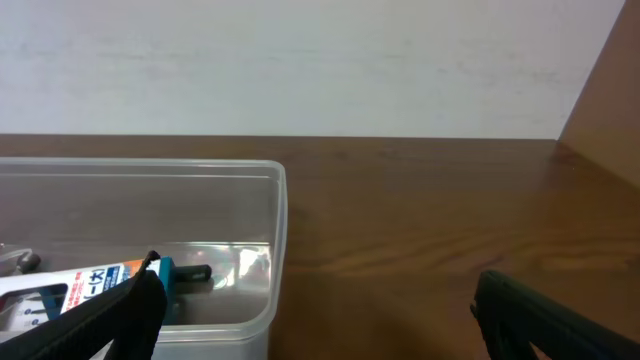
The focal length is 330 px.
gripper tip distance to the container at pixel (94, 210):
326mm
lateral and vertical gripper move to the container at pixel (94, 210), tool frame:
left 229mm and down 95mm
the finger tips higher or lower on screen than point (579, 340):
higher
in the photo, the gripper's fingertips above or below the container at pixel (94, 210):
below
